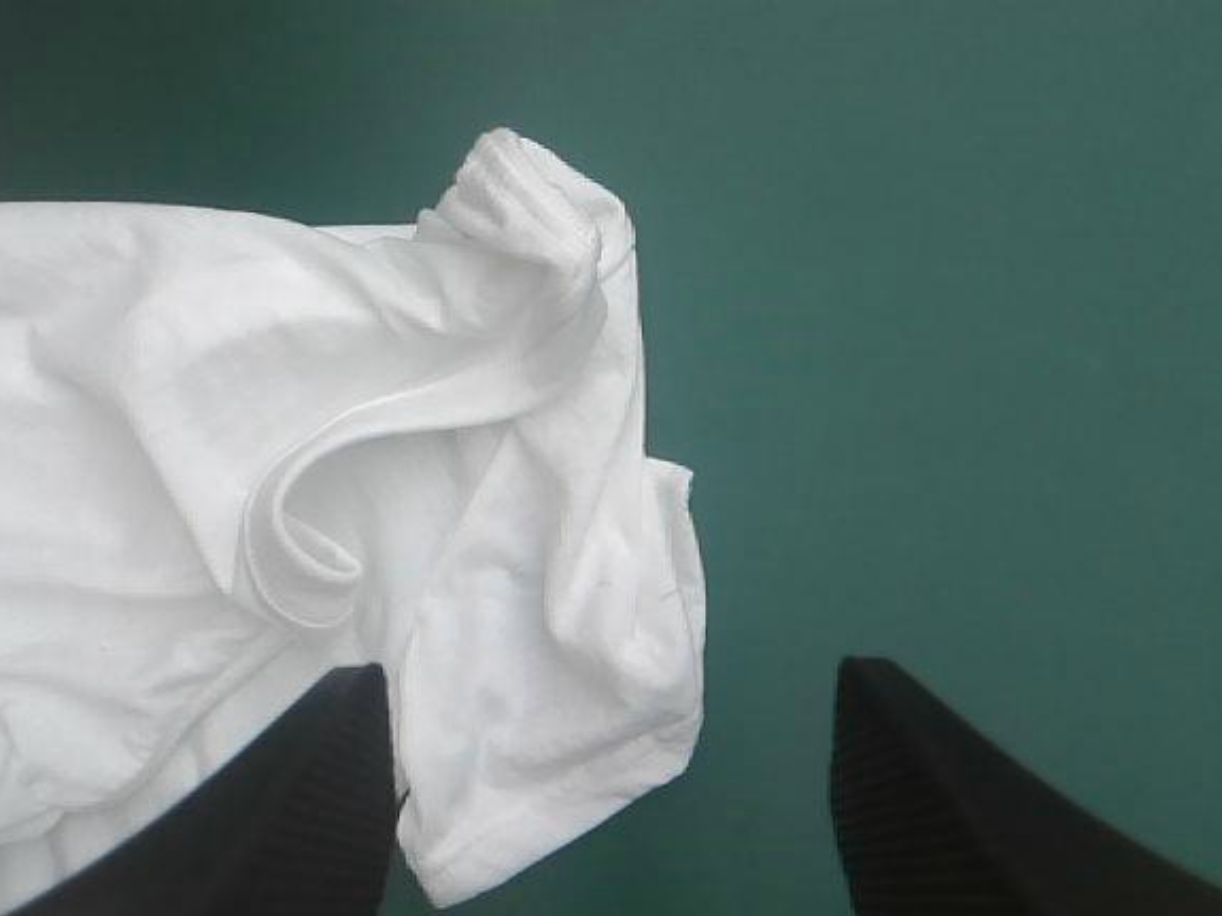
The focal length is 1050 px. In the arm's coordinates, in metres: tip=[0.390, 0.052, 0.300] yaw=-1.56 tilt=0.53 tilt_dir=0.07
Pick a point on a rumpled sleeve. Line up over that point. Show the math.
Rumpled sleeve: at (547, 638)
Going straight down, the gripper lands at: (607, 677)
Offset right in the image ≈ -0.019 m
Offset up in the image ≈ 0.010 m
Image right, in the arm's axes = (cos(yaw), sin(yaw)) = (cos(-1.56), sin(-1.56)) = (0.011, -1.000)
Image up, in the arm's axes = (-sin(yaw), cos(yaw)) = (1.000, 0.011)
Move = offset right × image right + offset up × image up = -0.019 × (0.011, -1.000) + 0.010 × (1.000, 0.011) = (0.010, 0.019) m
New position = tip + move = (0.390, 0.052) + (0.010, 0.019) = (0.400, 0.071) m
Distance to move = √(0.010² + 0.019²) = 0.021 m
Lined up already (within 0.02 m)? 0.021 ≥ 0.02, so no
